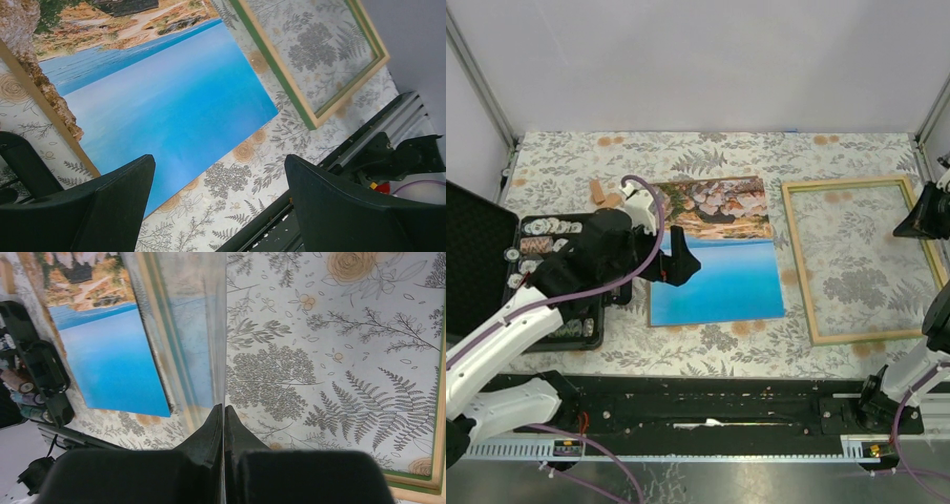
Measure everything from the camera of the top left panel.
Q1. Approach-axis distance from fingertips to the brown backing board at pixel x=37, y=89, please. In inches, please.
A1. 5.4 inches

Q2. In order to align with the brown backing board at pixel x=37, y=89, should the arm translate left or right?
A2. left

